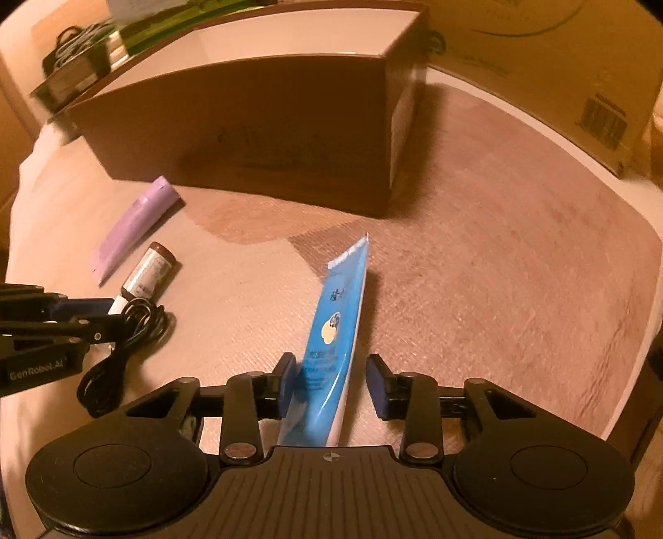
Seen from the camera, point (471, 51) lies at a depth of 28.8 centimeters.
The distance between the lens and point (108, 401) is 15.8 centimeters.
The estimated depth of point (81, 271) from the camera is 23.1 centimeters.
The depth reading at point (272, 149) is 19.1 centimeters.
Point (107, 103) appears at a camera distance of 18.2 centimeters.
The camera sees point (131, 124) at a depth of 20.2 centimeters.
